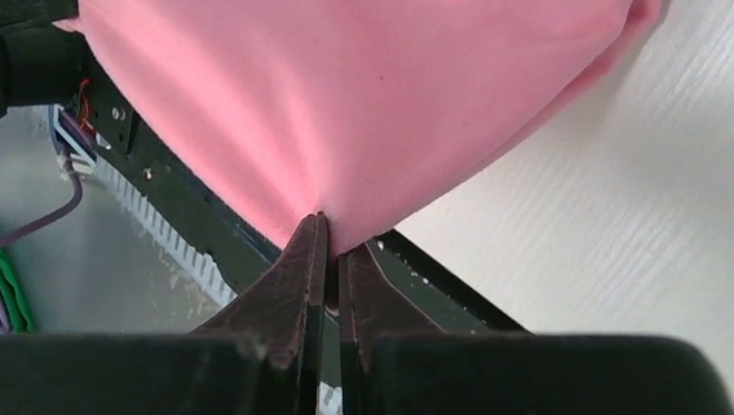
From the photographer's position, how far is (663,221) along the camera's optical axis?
209 mm

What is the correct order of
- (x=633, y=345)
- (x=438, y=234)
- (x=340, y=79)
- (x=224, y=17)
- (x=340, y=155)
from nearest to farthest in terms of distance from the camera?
(x=633, y=345)
(x=340, y=155)
(x=340, y=79)
(x=224, y=17)
(x=438, y=234)

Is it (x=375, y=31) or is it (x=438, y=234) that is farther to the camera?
(x=438, y=234)

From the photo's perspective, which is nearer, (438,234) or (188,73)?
(188,73)

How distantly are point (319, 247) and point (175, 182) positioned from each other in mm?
310

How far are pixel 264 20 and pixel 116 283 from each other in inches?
15.01

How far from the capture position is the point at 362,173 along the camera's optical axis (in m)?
0.140

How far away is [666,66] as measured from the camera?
197 mm

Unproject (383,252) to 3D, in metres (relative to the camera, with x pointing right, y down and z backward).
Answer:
(0.008, 0.023, -0.295)

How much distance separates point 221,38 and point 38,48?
312 mm

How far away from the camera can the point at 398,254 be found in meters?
0.292

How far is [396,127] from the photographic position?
0.152 metres

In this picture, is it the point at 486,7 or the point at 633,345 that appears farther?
the point at 486,7

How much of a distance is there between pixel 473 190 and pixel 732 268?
3.99 inches

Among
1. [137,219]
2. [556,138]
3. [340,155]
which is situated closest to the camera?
[340,155]

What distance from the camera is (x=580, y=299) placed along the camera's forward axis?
23.5cm

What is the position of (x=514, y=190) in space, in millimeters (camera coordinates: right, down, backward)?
(63, -7, -243)

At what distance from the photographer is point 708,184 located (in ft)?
0.648

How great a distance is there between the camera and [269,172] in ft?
0.511

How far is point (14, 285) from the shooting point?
2.118 feet

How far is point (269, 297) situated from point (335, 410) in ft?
0.107

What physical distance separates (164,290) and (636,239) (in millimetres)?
351

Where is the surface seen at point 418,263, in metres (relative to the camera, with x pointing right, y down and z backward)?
(0.025, 0.028, -0.285)
